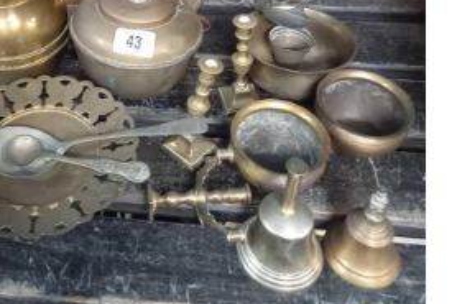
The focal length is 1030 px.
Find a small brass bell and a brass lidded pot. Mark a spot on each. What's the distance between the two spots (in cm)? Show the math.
Small brass bell: pixel (281, 239), depth ≈ 81.4 cm
Brass lidded pot: pixel (135, 36), depth ≈ 91.4 cm
Offset in the image plane ≈ 19.9 cm
Depth offset = 91.4 − 81.4 = 10.0 cm
Straight-line distance = √(offset in the image plane² + depth offset²) = √(19.9² + 10.0²) = 22.3 cm
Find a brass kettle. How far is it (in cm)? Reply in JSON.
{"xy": [5, 18], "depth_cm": 93.2}
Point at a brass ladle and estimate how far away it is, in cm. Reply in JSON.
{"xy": [51, 150], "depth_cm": 89.2}
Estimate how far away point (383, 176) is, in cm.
90.9
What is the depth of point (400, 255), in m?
0.852
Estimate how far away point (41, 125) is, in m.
0.925
